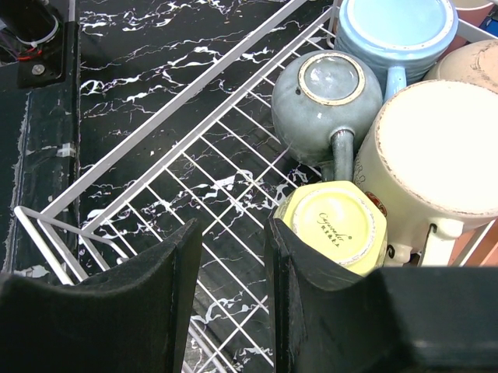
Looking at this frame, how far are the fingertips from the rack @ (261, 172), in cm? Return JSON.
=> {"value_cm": 22.0}
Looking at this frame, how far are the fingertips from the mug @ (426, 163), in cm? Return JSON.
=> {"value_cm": 12.5}
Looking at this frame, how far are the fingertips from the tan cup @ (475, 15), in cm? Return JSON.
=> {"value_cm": 34.0}
